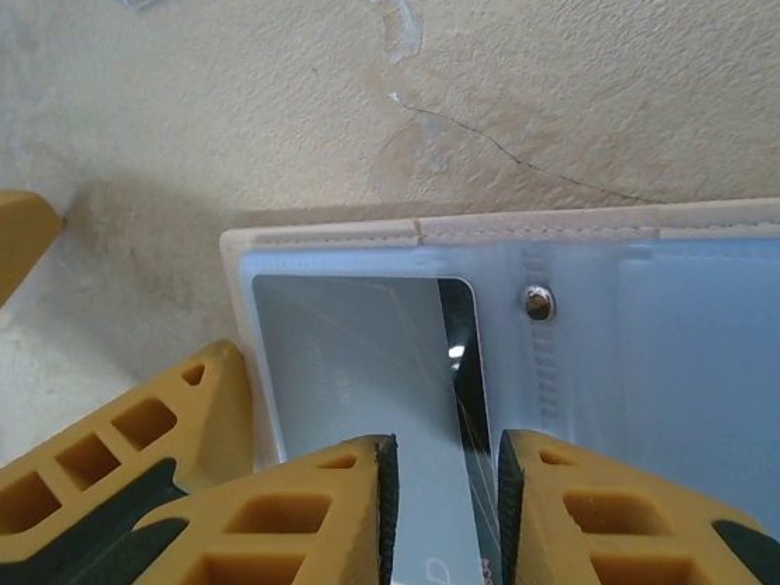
Compute the x-y correction (end-effector frame, no approach) needed to point the gripper at the dark card near x=469, y=345. Give it in inches. Reply in plain English.
Shift it 0.1 in to the right and 0.4 in up.
Does aligning the hand with the grey credit card near x=365, y=359 involve moving right? True or false?
False.
Does the TCP fall short of the grey credit card near x=365, y=359 after 0.6 in along its heading? True or false?
True.
How far ahead of the fingertips, along the approach axis, is the dark card near x=469, y=345? Give it in inches. Reply in plain English.
0.8 in ahead.
